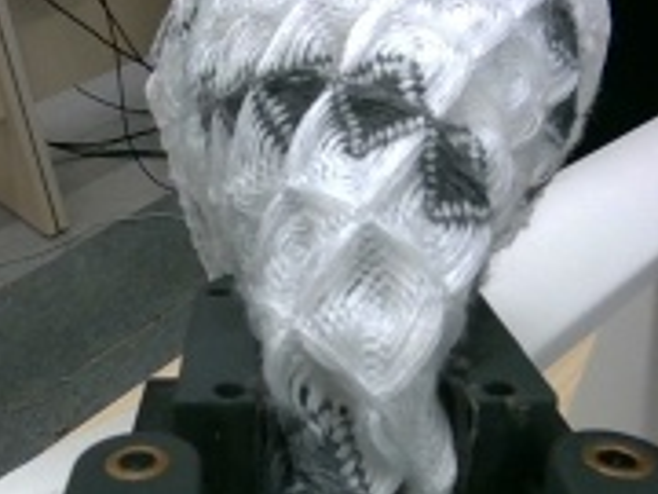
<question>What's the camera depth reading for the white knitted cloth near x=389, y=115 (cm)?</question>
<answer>About 8 centimeters.</answer>
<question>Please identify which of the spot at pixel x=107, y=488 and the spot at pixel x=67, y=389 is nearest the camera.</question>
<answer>The spot at pixel x=107, y=488.</answer>
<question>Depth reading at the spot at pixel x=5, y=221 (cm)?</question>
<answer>About 190 centimeters.</answer>
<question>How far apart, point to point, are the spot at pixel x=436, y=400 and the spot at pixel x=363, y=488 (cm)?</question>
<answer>About 1 centimeter.</answer>
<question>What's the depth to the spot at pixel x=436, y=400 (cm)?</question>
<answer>About 8 centimeters.</answer>
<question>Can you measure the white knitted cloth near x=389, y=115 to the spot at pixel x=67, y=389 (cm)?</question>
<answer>About 147 centimeters.</answer>
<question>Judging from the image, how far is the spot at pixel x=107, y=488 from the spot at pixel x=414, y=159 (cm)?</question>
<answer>About 4 centimeters.</answer>
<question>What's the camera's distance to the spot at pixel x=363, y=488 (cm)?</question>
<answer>About 8 centimeters.</answer>
